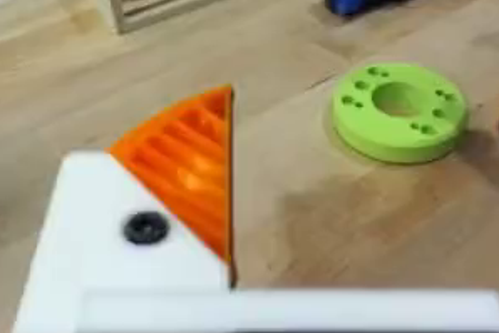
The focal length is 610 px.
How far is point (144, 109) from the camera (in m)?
0.46
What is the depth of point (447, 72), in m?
0.46
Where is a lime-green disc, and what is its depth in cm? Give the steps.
Location: (401, 114)
Edges: (334, 113), (466, 113)
Size in pixels = 466 - 334 = 132 px
Actual size ≈ 8.5 cm
Depth = focal length * actual size / size in pixels = 610 * 8.5 / 132 = 39.3 cm
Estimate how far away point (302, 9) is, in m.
0.55
